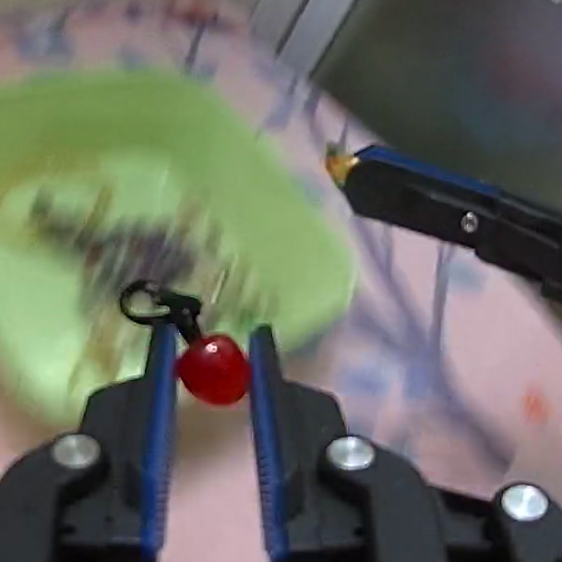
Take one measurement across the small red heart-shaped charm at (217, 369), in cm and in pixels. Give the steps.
Actual size ≈ 1.4 cm
Opposite edges: (192, 396), (239, 348)
Size in the image = √((239 − 192)² + (396 − 348)²) = 67 px
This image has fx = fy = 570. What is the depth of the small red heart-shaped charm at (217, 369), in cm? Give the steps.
Distance from the camera = focal length × actual size ÷ size in the image = 570 × 1.4 ÷ 67 = 11.9 cm
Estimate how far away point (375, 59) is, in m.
0.536
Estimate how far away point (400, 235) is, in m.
0.389
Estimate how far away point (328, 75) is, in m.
0.577
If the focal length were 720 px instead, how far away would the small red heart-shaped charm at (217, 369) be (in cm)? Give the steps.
Distance from the camera = focal length × actual size ÷ size in the image = 720 × 1.4 ÷ 67 = 15.0 cm
